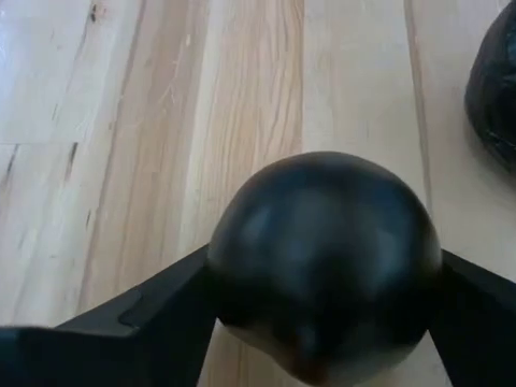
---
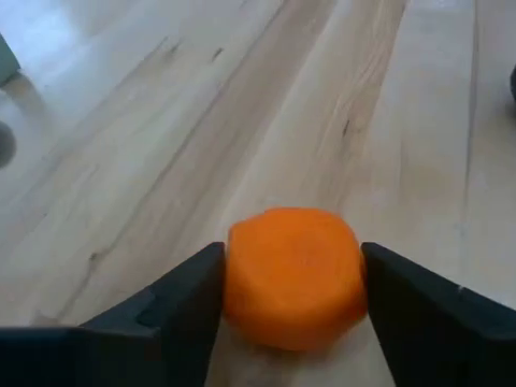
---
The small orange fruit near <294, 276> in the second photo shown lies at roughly 8.7 cm from the camera.
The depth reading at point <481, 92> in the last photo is 17.6 cm.
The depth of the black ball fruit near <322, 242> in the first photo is 7.3 cm.
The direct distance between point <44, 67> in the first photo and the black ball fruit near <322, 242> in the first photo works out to 16.1 cm.
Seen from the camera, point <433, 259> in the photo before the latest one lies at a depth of 7.9 cm.
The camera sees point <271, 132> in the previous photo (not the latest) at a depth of 13.5 cm.
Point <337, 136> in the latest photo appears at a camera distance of 15.9 cm.
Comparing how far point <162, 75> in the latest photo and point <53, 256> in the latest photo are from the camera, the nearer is point <53, 256> in the latest photo.
